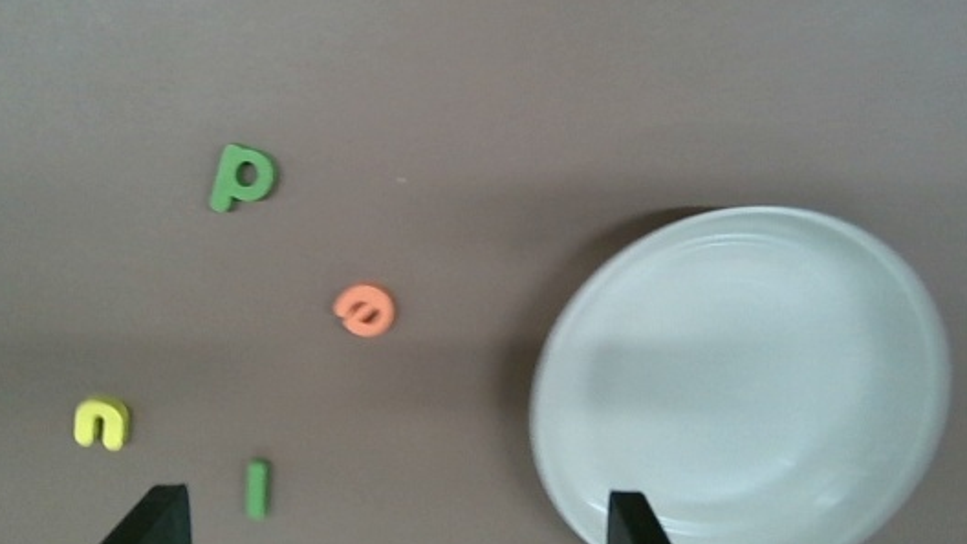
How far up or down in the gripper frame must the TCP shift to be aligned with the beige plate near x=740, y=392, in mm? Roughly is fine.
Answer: down 37
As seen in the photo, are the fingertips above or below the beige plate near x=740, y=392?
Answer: below
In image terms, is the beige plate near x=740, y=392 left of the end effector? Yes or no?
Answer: no
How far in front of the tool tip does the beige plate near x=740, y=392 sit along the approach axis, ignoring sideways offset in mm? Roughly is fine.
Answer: 192
